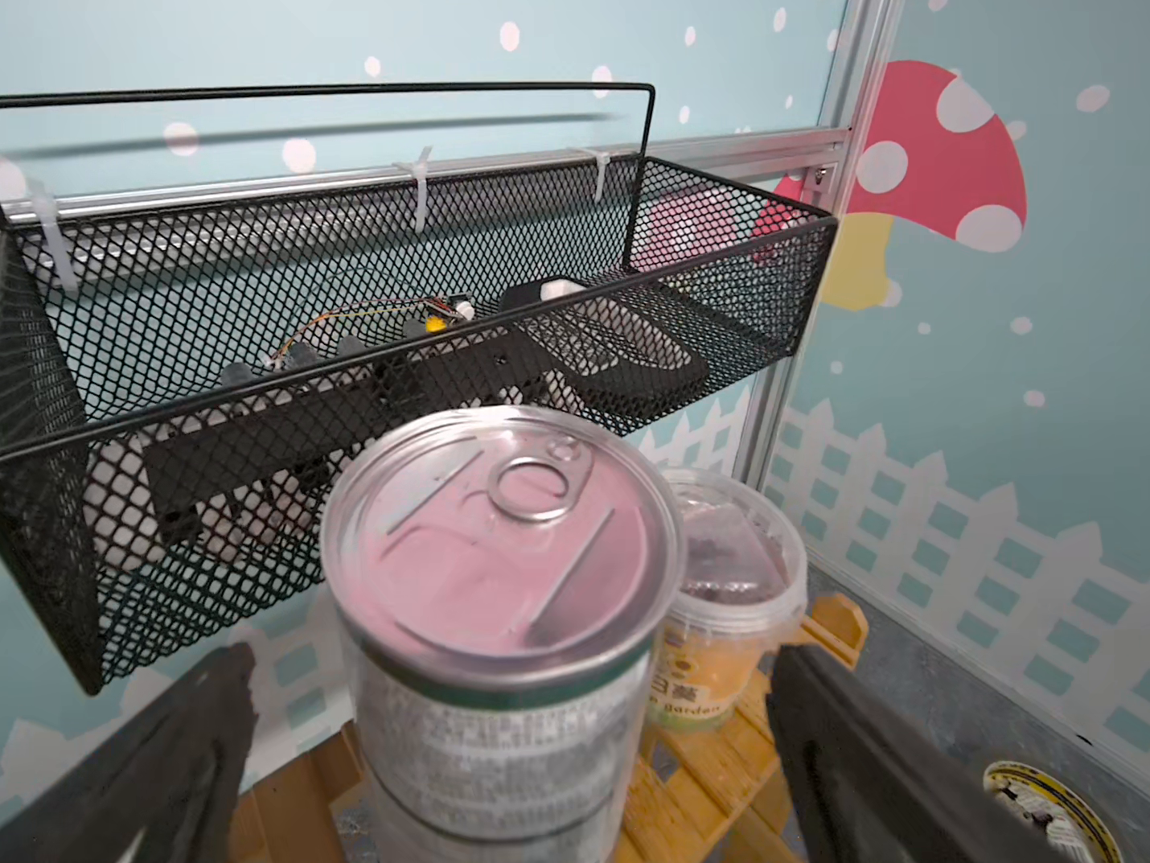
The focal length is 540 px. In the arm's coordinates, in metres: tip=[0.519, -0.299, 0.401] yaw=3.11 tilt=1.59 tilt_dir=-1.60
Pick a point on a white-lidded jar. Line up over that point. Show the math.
White-lidded jar: pixel (741, 603)
Where the gripper would land: (505, 680)
Offset right in the image: about 0.071 m
Offset up in the image: about 0.056 m
Image right, in the arm's axes = (cos(yaw), sin(yaw)) = (cos(3.11), sin(3.11)) = (-1.000, 0.032)
Image up, in the arm's axes = (-sin(yaw), cos(yaw)) = (-0.032, -1.000)
Move = offset right * image right + offset up * image up = 0.071 * (-1.000, 0.032) + 0.056 * (-0.032, -1.000) = (-0.073, -0.054) m
New position = tip + move = (0.519, -0.299) + (-0.073, -0.054) = (0.446, -0.353) m
Distance to move = sqrt((-0.073)^2 + (-0.054)^2) = 0.091 m
Already lined up (within 0.02 m)? 0.091 >= 0.02, so no
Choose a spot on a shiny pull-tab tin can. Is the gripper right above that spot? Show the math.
Shiny pull-tab tin can: pixel (499, 529)
Where the gripper would land: (505, 680)
Offset right in the image: about -0.001 m
Offset up in the image: about 0.024 m
Image right, in the arm's axes = (cos(yaw), sin(yaw)) = (cos(3.11), sin(3.11)) = (-1.000, 0.032)
Image up, in the arm's axes = (-sin(yaw), cos(yaw)) = (-0.032, -1.000)
Move = offset right * image right + offset up * image up = -0.001 * (-1.000, 0.032) + 0.024 * (-0.032, -1.000) = (0.000, -0.024) m
New position = tip + move = (0.519, -0.299) + (0.000, -0.024) = (0.519, -0.323) m
Distance to move = sqrt(0.000^2 + (-0.024)^2) = 0.024 m
Lined up (within 0.02 m)? 0.024 >= 0.02, so no
